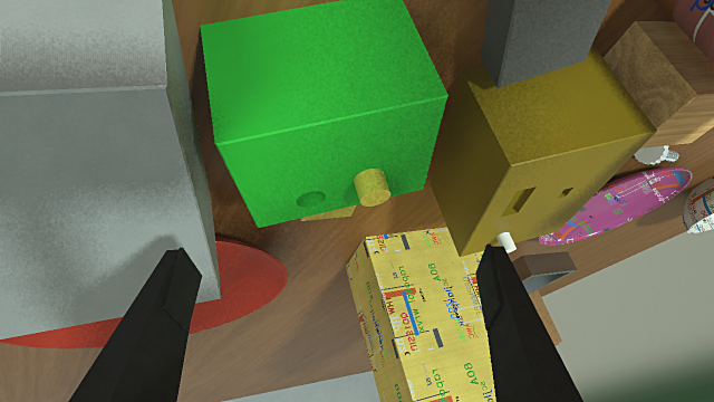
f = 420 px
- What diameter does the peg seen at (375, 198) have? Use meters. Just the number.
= 0.011
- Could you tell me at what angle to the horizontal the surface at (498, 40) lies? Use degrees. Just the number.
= 90
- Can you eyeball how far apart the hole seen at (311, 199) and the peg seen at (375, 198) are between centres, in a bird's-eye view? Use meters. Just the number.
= 0.022
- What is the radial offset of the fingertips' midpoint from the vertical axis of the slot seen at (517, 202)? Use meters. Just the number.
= 0.109
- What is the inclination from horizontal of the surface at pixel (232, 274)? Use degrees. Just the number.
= 0
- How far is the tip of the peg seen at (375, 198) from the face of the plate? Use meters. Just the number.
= 0.008
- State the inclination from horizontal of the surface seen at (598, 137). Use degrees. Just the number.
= 89
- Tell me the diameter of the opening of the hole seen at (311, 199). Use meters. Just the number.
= 0.011
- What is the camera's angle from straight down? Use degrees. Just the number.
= 63
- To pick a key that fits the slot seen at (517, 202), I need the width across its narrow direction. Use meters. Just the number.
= 0.009
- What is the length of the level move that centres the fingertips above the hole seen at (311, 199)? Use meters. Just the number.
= 0.022
